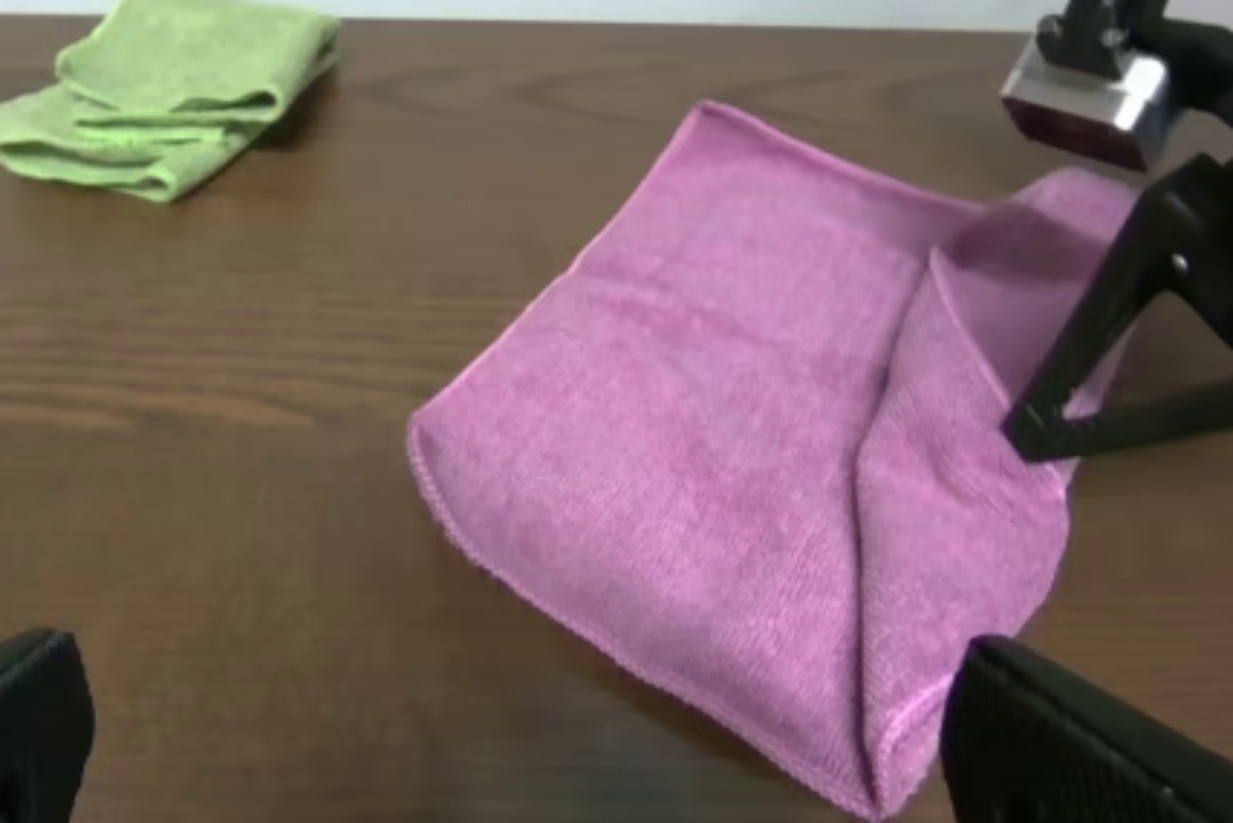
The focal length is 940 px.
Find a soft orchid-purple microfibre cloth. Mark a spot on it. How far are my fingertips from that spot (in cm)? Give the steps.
Where the fingertips would meet: pixel (500, 682), depth ~ 9.5 cm
Soft orchid-purple microfibre cloth: pixel (717, 463), depth ~ 31.8 cm
Ahead = object depth - fingertip depth = 31.8 - 9.5 = 22.3 cm
Right of the fingertips ~ 7.1 cm
Down from the fingertips ~ 0.5 cm
Straight-line distance = sqrt(ahead**2 + right**2 + down**2) = sqrt(22.3**2 + 7.1**2 + 0.5**2) = 23.4 cm
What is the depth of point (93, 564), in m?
0.28
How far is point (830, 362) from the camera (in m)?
0.36
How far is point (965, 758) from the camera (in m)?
0.09
